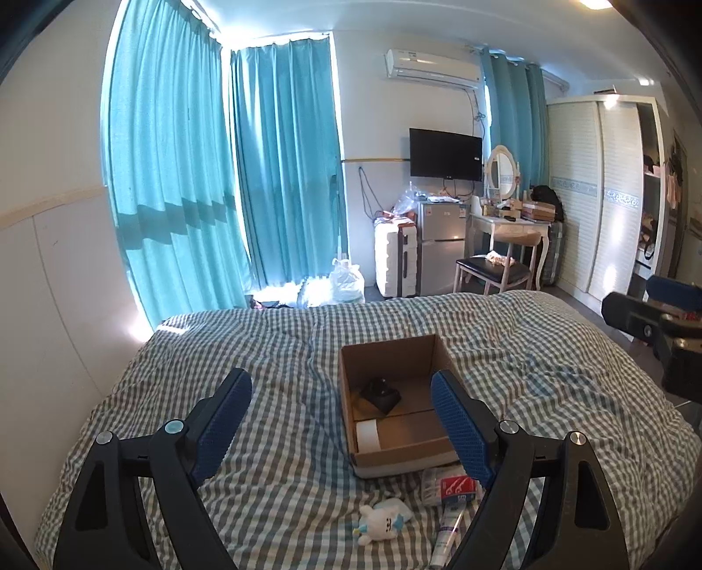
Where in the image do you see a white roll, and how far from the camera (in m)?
[368,435], 0.354 m

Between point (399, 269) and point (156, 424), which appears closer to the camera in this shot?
point (156, 424)

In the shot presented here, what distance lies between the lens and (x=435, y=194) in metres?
2.119

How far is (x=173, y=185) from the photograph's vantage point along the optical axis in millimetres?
1076

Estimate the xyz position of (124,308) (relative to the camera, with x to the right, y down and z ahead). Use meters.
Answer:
(-0.716, 0.025, 0.682)

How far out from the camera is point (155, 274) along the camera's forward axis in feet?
3.296

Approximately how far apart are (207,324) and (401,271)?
1628 millimetres

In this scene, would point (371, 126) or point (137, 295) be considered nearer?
point (137, 295)

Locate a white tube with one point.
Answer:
(447,533)

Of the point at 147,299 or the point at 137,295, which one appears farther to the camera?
the point at 147,299

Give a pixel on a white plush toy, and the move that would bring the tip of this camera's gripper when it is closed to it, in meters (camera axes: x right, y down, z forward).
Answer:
(381,521), offset (0.048, 0.223, 0.105)

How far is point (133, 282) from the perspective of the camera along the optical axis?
0.762 meters

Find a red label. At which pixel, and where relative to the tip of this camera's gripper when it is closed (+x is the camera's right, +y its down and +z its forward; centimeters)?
(447,486), offset (14.7, 22.1, 15.7)

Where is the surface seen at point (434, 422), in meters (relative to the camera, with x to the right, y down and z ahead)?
(0.168, 0.219, 0.433)

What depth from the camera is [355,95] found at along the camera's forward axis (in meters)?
1.801

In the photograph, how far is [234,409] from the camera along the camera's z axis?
0.091 m

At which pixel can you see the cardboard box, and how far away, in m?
(396,401), 0.459 m

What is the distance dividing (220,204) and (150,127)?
0.866 meters

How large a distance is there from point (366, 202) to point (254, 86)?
150.1cm

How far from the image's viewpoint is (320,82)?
1.779 meters

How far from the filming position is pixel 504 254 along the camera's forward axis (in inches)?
74.71

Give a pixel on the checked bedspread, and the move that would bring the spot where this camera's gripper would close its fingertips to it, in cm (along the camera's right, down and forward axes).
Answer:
(272, 351), offset (-16.3, 8.6, 49.4)

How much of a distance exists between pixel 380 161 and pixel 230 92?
4.858 ft
